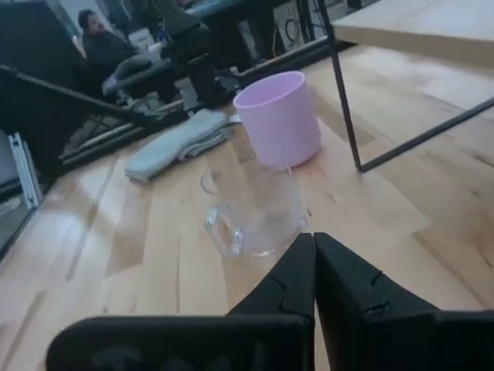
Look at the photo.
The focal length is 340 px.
<question>In gripper-forward terms, how far away is the pink mug from the tips? [millimeters]</question>
<answer>254</answer>
<question>vertical gripper-frame offset to the pink mug? [millimeters]</question>
<answer>up by 13</answer>
<question>how far sideways is the handle from the tool tip
[millimeters]</question>
<answer>left by 62</answer>
<question>Which way, and how far, should the hand shift sideways to be centered on the pink mug? [millimeters]</question>
<answer>left by 15</answer>
<question>Determine if the end effector, advanced 330 mm along its pointing direction, would still be short of the handle.</question>
<answer>Nope</answer>
